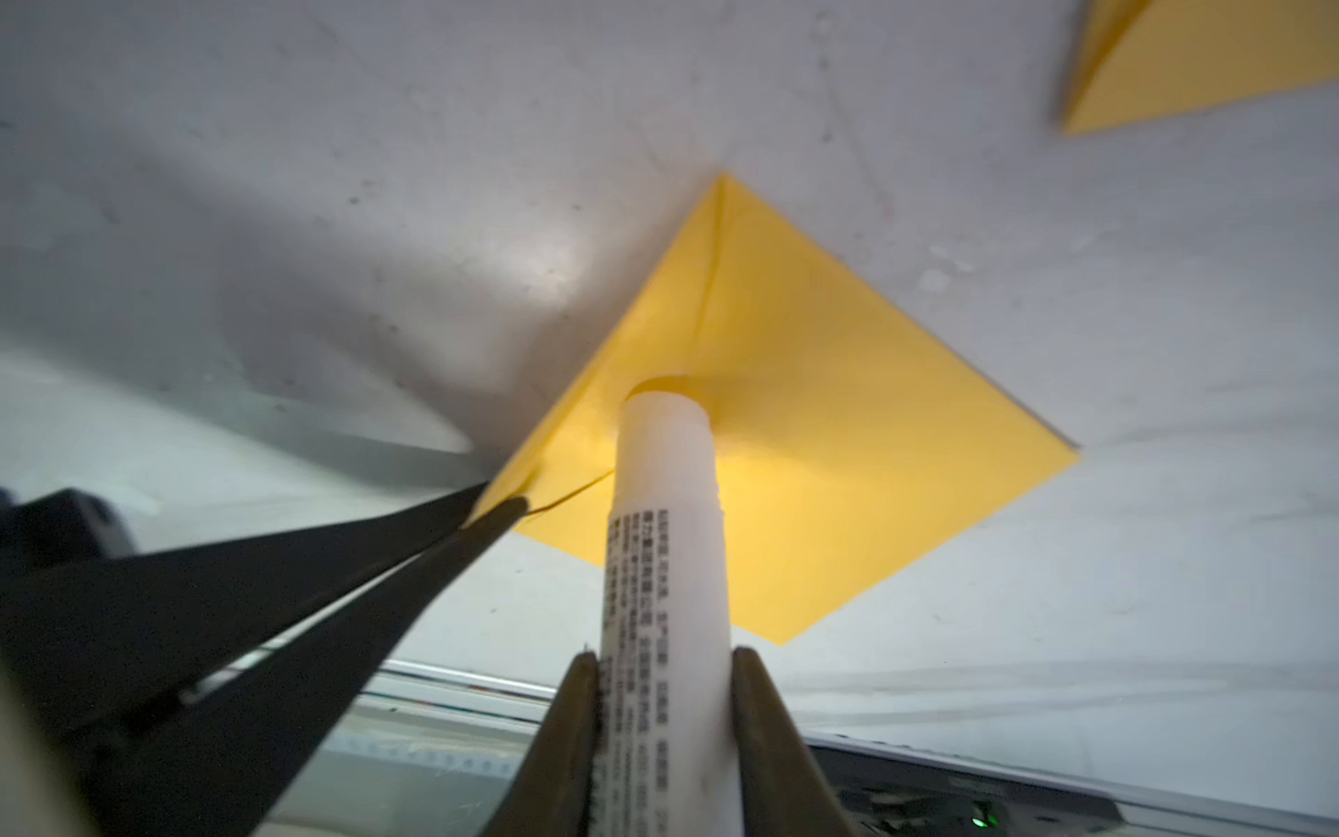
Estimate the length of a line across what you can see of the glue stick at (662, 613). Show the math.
Physical size ≈ 2.3 cm
Opposite edges: (602, 613), (729, 613)
Apparent size = 729 - 602 = 127 px
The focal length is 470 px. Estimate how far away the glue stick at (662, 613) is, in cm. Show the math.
Distance from the camera = focal length × physical size / apparent size = 470 × 2.3 / 127 = 8.5 cm
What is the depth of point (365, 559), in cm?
9.3
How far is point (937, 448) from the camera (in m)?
0.116
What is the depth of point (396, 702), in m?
0.241
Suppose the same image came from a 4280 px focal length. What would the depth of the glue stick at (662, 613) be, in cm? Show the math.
Distance from the camera = focal length × physical size / apparent size = 4280 × 2.3 / 127 = 77.5 cm
